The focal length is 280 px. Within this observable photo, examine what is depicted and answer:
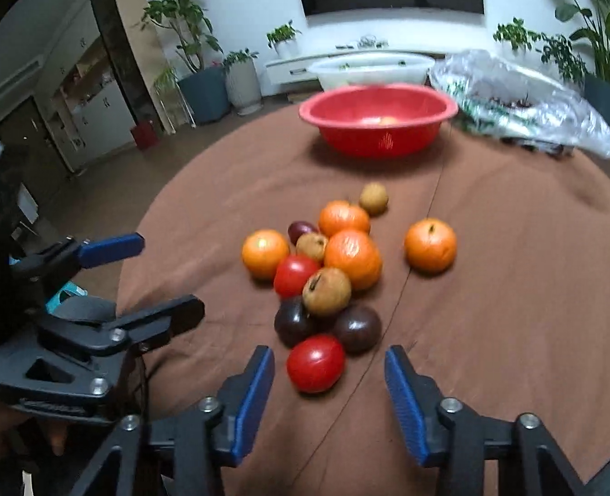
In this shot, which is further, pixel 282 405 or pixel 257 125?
pixel 257 125

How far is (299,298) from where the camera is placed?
16.2 centimetres

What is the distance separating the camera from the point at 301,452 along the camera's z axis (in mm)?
119

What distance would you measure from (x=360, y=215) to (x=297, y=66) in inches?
84.44

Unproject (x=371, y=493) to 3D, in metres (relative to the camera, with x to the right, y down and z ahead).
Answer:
(0.030, 0.120, 0.094)

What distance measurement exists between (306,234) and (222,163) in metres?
0.256

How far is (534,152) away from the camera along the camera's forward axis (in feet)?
0.883

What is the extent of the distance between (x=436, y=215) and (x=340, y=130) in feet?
0.429

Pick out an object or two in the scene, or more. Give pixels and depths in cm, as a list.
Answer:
- lone orange (430, 245): 16.8 cm

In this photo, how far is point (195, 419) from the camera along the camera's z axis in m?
0.064

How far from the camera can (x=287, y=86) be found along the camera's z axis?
2.171 meters

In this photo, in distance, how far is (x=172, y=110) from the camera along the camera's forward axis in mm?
2479

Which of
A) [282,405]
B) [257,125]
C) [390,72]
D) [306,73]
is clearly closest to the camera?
[282,405]

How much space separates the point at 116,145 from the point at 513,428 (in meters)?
4.289

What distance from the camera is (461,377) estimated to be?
12.5 cm

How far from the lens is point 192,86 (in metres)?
2.061

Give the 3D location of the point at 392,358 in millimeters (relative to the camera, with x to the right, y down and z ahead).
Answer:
(34, 43, 99)

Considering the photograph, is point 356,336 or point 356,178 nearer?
point 356,336
